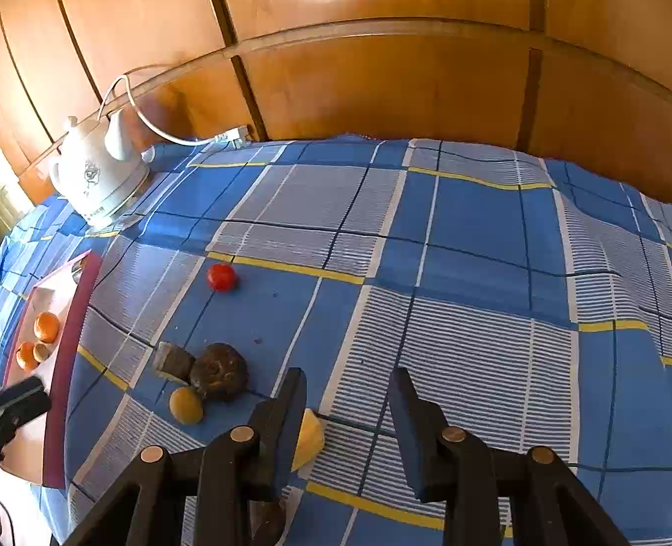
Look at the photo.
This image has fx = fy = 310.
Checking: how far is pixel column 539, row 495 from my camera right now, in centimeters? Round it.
Approximately 5 cm
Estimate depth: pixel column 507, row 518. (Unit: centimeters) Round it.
Approximately 11 cm
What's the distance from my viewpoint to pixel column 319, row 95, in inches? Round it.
Approximately 14 in
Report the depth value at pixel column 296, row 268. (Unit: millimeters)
Approximately 258 mm
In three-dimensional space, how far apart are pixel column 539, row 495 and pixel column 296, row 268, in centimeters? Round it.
Approximately 23 cm
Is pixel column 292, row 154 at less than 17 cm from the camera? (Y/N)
N
